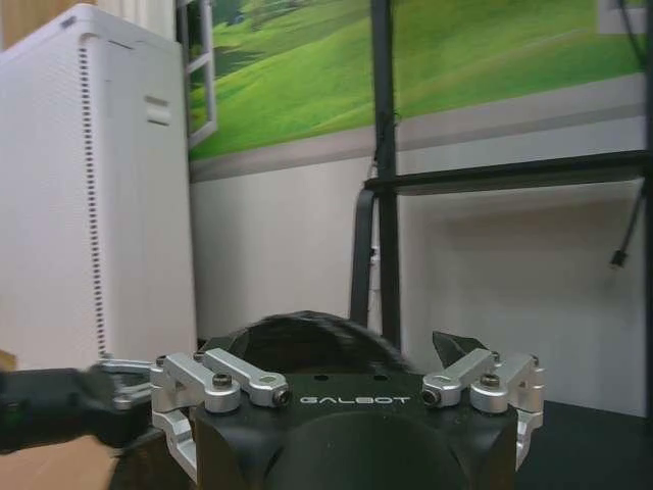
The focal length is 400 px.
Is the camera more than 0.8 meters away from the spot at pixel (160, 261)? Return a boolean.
true
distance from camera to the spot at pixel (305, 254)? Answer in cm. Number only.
128.8
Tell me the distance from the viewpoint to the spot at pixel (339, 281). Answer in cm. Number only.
122.3
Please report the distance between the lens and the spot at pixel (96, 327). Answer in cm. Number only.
101.2
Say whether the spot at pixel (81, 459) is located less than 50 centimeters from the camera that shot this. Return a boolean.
false
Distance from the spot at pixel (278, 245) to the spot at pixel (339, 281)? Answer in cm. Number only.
26.3
